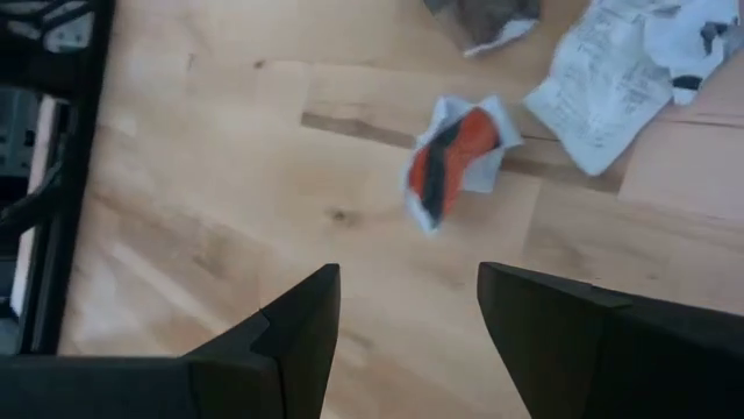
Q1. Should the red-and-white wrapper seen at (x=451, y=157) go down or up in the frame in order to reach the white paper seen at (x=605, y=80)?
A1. Up.

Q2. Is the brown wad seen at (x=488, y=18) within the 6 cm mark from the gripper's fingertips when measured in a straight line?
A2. No.

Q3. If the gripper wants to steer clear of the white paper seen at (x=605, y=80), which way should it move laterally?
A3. Left.

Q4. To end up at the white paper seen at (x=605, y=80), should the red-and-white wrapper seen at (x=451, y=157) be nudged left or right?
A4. Right.

